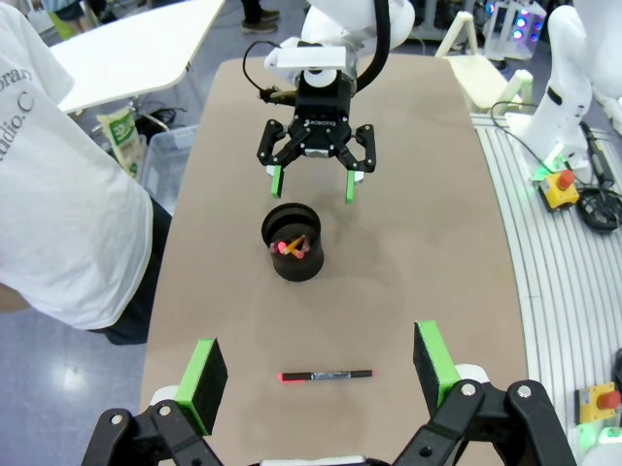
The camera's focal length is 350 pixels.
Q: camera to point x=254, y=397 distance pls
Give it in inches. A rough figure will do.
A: The camera is 19 in from point x=254, y=397.
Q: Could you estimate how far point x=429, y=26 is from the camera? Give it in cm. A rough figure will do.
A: Roughly 213 cm.
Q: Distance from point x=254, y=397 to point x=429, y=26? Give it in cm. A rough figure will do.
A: They're about 260 cm apart.
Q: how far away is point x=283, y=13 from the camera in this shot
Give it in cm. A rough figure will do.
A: That's 272 cm.
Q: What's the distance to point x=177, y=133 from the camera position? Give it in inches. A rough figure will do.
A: 72 in.
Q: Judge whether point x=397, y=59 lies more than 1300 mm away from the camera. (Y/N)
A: N
